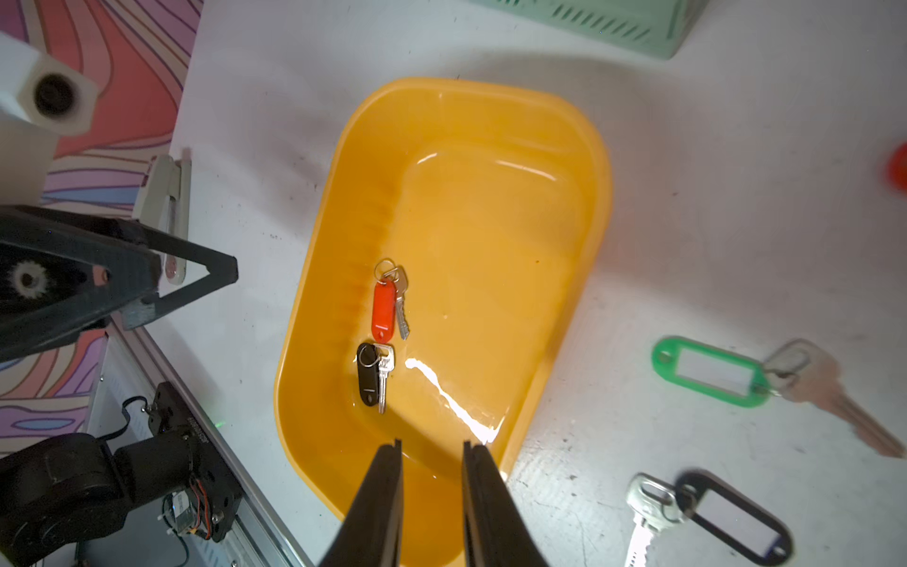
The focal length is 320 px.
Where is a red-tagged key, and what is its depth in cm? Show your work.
Location: (385, 290)
Endpoints: (381, 342), (385, 279)
Size in the image = √((385 − 381)² + (342 − 279)²) = 63 px
Physical size ≈ 4.9 cm
Depth = focal length × physical size ÷ size in the image = 320 × 4.9 ÷ 63 = 24.9 cm
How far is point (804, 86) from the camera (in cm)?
15.0
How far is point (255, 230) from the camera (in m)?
0.349
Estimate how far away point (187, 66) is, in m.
0.456
